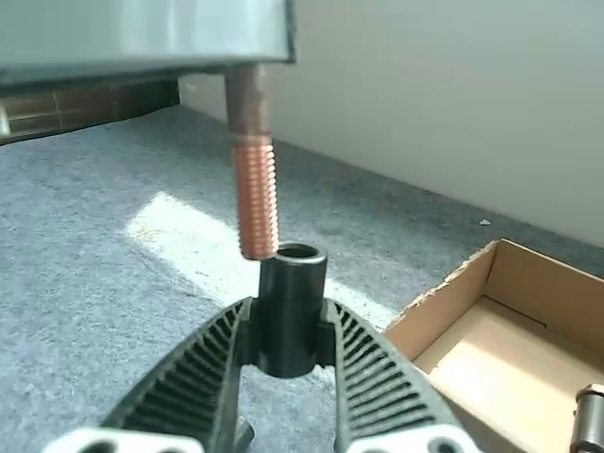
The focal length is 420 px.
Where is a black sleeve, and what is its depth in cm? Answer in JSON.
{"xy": [291, 305], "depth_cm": 11.1}
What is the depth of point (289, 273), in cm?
10.9
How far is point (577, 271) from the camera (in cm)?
28.0
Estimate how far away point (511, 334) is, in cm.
29.9
